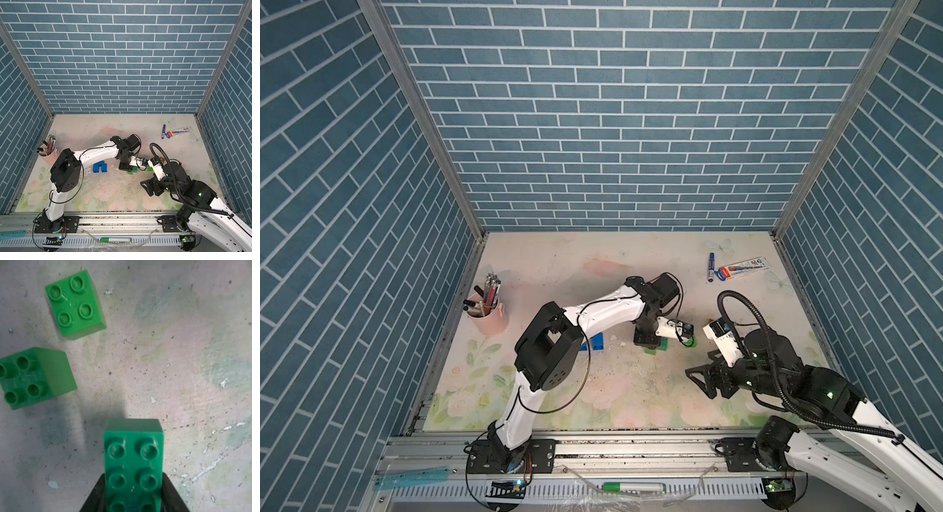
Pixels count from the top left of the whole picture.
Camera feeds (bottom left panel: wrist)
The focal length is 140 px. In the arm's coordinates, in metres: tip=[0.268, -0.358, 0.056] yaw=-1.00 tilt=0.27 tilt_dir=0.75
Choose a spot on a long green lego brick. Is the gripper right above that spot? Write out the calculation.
Long green lego brick: at (134, 463)
Going straight down, the gripper lands at: (133, 475)
Error right in the image ≈ 0.001 m
Error up in the image ≈ 0.022 m
Image right, in the arm's axes = (cos(yaw), sin(yaw)) = (cos(-1.00), sin(-1.00)) = (0.540, -0.841)
Image up, in the arm's axes = (-sin(yaw), cos(yaw)) = (0.841, 0.540)
Move = error right × image right + error up × image up = 0.001 × (0.540, -0.841) + 0.022 × (0.841, 0.540) = (0.019, 0.011) m
Target = tip + move = (0.268, -0.358) + (0.019, 0.011) = (0.287, -0.347) m
Distance to move = √(0.019² + 0.011²) = 0.022 m
Lined up (within 0.02 m)? 0.022 ≥ 0.02, so no
